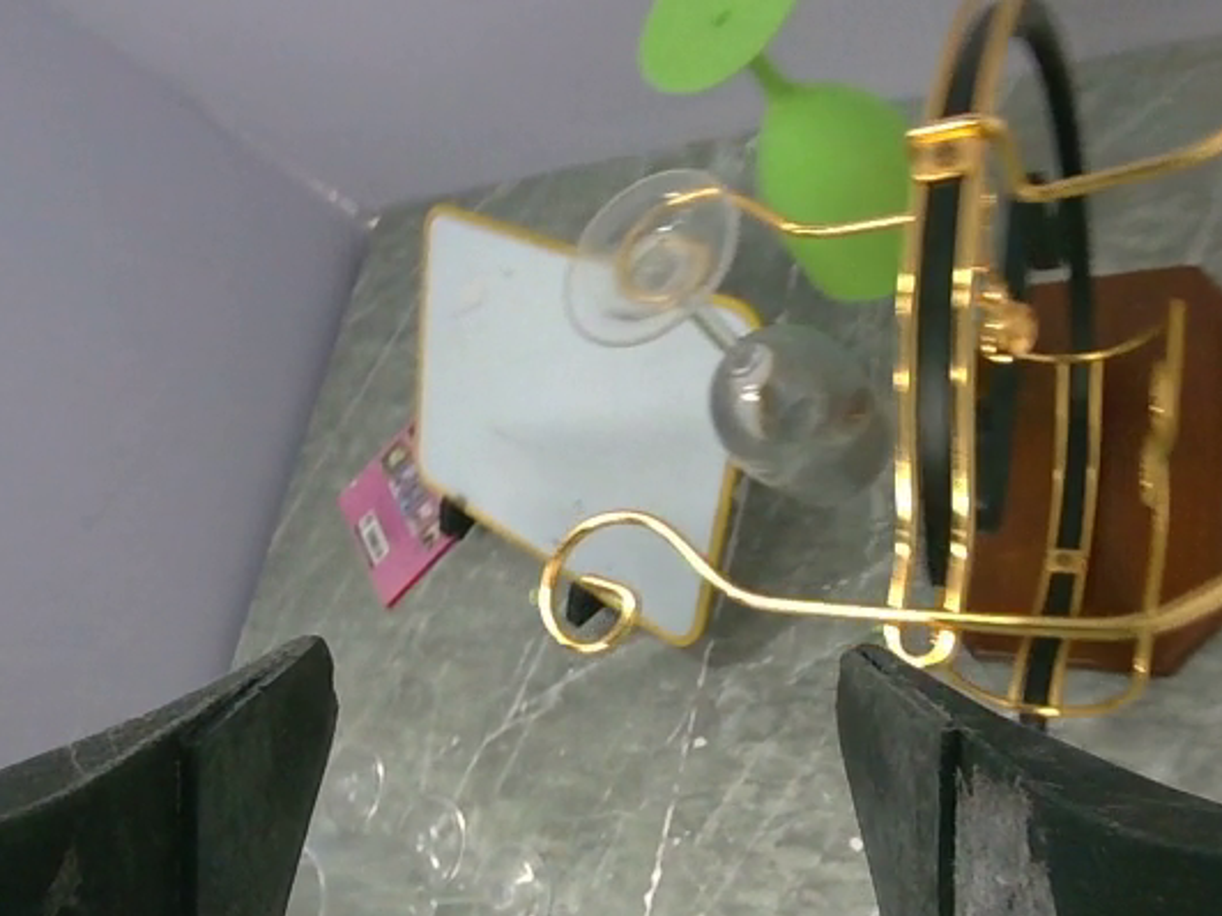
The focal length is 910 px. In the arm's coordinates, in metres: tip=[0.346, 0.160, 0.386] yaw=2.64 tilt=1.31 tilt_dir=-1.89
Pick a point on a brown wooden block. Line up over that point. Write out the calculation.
Brown wooden block: at (1209, 461)
Going straight down, the gripper lands at: (1048, 814)
Gap right in the image: about 0.100 m
Gap up in the image: about 0.156 m
Image right, in the arm's axes = (cos(yaw), sin(yaw)) = (cos(2.64), sin(2.64)) = (-0.877, 0.481)
Image up, in the arm's axes = (-sin(yaw), cos(yaw)) = (-0.481, -0.877)
Move = gap right * image right + gap up * image up = 0.100 * (-0.877, 0.481) + 0.156 * (-0.481, -0.877) = (-0.163, -0.089) m
Target = tip + move = (0.346, 0.160) + (-0.163, -0.089) = (0.183, 0.071) m
Length of the move = sqrt((-0.163)^2 + (-0.089)^2) = 0.186 m
Lined up to begin with (within 0.02 m)? 0.186 >= 0.02, so no
